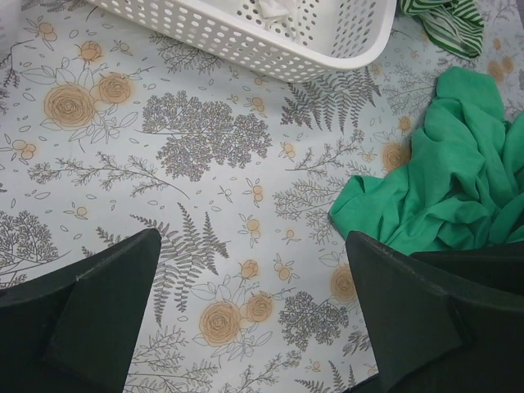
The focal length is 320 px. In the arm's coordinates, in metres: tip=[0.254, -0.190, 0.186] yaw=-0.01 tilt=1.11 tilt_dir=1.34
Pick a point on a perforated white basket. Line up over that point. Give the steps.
Perforated white basket: pixel (337, 34)
Spot straight below the gripper: (183, 248)
Offset right in the image ≈ 0.164 m
Offset up in the image ≈ 0.255 m
Image right, in the arm's axes = (cos(yaw), sin(yaw)) = (cos(-0.01), sin(-0.01)) = (1.000, -0.010)
Image up, in the arm's axes = (-sin(yaw), cos(yaw)) = (0.010, 1.000)
Move = offset right · image right + offset up · image up = 0.164 · (1.000, -0.010) + 0.255 · (0.010, 1.000) = (0.167, 0.253) m
New position = tip + move = (0.254, -0.190) + (0.167, 0.253) = (0.421, 0.063) m
Length of the move = √(0.167² + 0.253²) = 0.303 m
Lined up before the move (within 0.02 m)? 0.303 ≥ 0.02, so no
